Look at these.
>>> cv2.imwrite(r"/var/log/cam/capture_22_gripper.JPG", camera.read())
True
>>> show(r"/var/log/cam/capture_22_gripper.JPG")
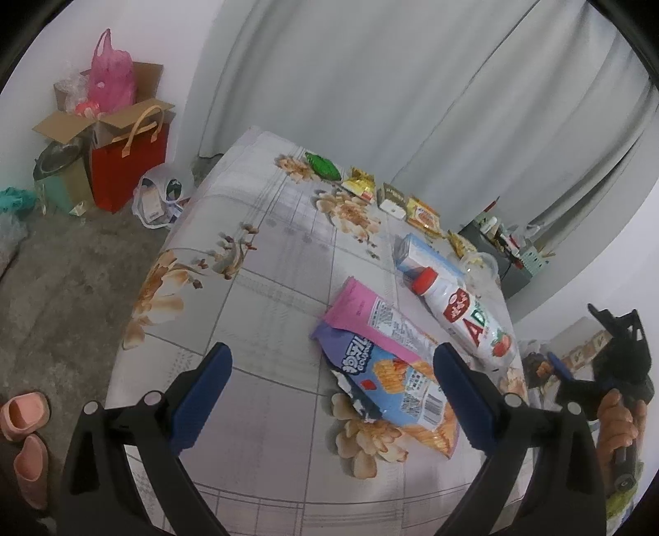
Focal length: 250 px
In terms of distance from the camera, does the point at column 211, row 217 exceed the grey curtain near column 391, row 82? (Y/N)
N.
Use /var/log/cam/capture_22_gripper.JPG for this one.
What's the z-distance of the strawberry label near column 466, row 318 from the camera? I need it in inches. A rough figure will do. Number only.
12
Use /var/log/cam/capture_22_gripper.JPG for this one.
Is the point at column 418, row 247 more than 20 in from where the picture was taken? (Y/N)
N.
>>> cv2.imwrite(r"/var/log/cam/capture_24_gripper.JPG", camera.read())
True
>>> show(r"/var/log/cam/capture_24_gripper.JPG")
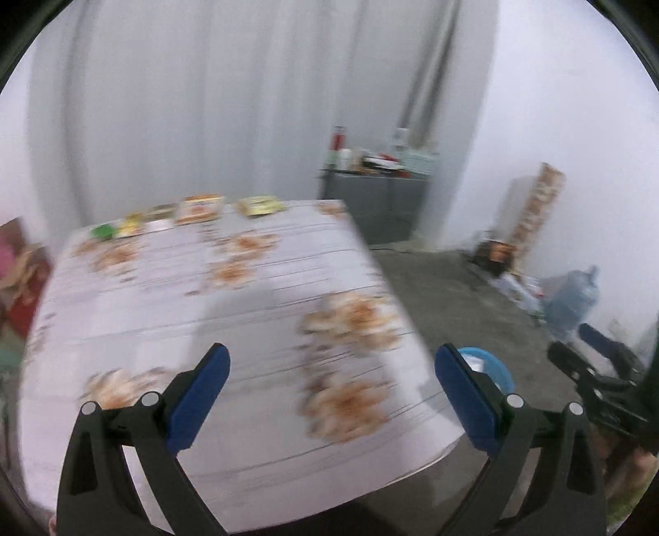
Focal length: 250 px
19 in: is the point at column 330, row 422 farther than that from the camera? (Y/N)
N.
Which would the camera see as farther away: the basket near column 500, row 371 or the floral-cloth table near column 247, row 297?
basket
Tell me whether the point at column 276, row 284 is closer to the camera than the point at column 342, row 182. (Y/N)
Y.
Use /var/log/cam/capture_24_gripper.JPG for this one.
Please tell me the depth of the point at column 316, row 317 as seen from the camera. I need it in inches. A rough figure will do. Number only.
13
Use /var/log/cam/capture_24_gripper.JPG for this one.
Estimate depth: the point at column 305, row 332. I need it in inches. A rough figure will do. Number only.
12
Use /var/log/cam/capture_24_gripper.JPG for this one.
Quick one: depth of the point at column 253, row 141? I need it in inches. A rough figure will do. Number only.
37
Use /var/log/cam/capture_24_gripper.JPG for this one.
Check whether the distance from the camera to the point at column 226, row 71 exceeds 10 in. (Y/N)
Y.
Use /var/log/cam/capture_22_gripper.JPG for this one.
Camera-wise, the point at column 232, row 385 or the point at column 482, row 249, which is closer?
point at column 232, row 385
